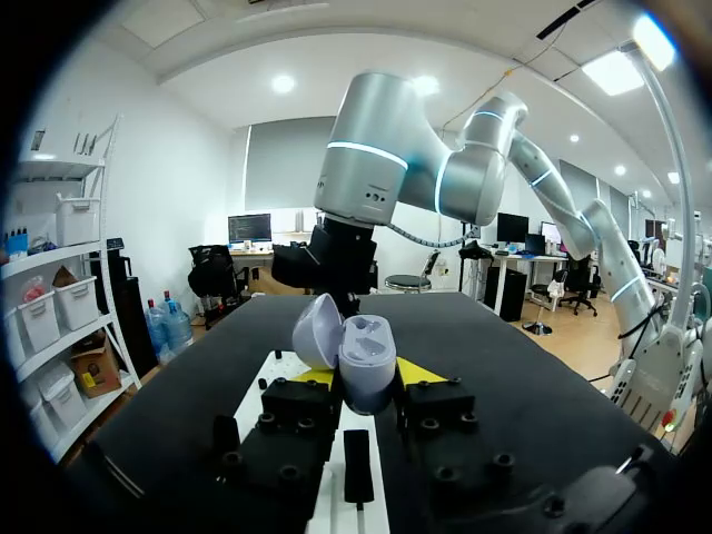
Given the point at (214, 349) and the point at (226, 376), the farther one from the lens is the point at (214, 349).
The depth of the point at (275, 211) is 109.2 inches.
The point at (494, 284) has a depth from the camera of 92.7 inches.
The range from the camera to the point at (396, 218) is 112.0 inches.
